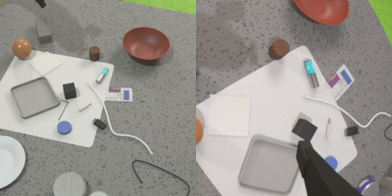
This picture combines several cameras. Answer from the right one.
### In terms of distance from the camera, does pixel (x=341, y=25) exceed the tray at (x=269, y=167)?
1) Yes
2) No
1

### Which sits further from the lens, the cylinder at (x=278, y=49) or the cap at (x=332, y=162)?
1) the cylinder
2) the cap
2

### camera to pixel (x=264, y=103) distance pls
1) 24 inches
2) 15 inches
2

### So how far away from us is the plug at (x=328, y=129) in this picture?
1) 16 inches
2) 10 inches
1

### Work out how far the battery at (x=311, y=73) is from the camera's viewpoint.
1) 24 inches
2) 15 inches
2

